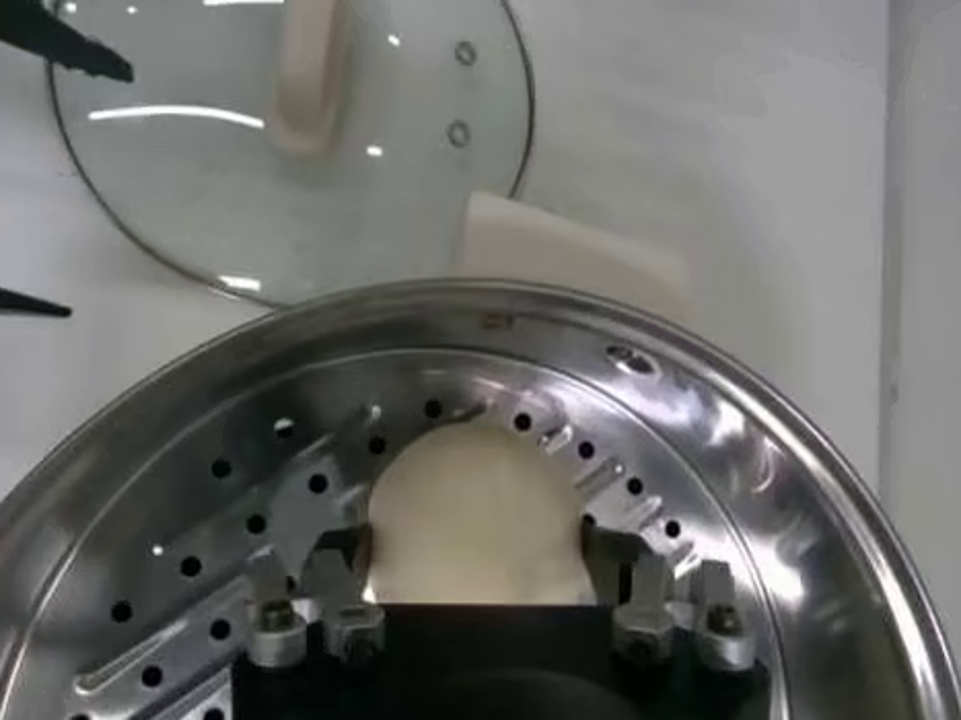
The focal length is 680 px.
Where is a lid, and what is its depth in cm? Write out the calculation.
Position in the image: (194, 142)
Opposite edges: (75, 152), (527, 152)
Size in the image = 527 − 75 = 452 px
Physical size ≈ 26.5 cm
Depth = focal length × physical size / size in the image = 680 × 26.5 / 452 = 39.9 cm
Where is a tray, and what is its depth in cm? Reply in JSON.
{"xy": [194, 595], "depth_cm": 22.5}
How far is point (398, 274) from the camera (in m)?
0.399
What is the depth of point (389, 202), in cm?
40.5
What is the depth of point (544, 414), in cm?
24.9
